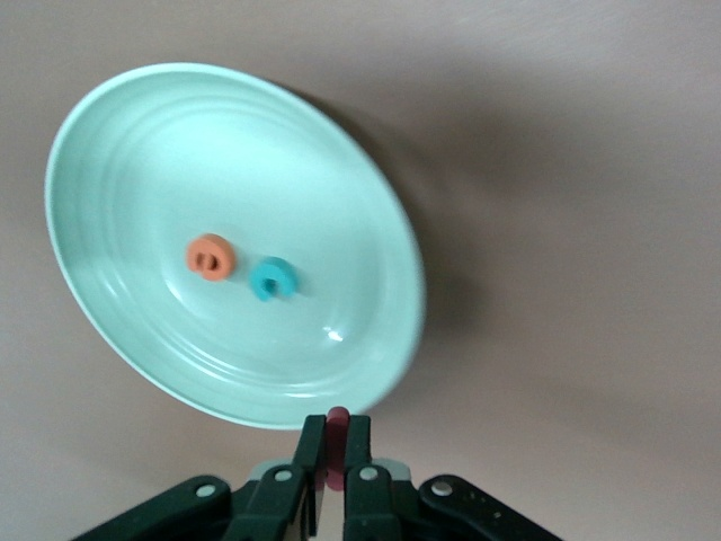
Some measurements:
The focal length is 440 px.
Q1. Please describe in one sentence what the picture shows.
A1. A pale turquoise plate holding a small orange piece and a small blue piece rests on a plain beige surface, with a black gripper holding a reddish object at the bottom edge of the image.

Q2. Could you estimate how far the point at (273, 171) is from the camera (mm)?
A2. 202 millimeters

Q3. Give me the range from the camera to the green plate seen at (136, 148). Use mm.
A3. 210 millimeters

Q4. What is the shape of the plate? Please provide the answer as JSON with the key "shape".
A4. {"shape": "round"}

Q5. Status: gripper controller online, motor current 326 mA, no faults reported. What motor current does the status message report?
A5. 326 mA

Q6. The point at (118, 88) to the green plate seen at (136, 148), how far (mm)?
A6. 34 millimeters

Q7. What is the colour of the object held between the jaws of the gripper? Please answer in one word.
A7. Red

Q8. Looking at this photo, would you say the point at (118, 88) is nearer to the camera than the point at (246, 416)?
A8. Yes

